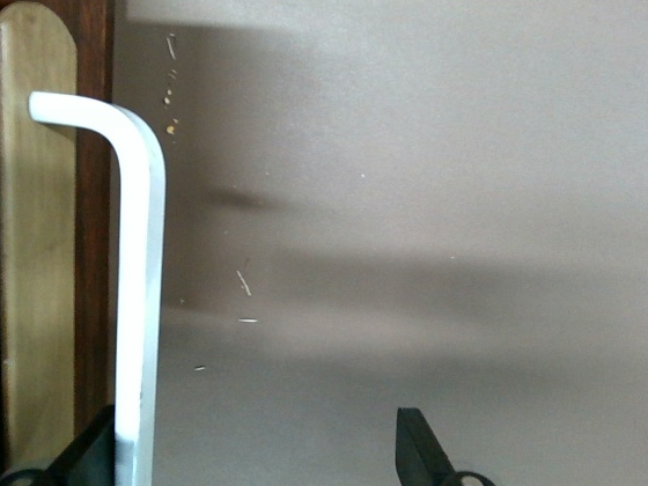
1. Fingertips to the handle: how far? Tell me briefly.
Estimated at 4.2 inches.
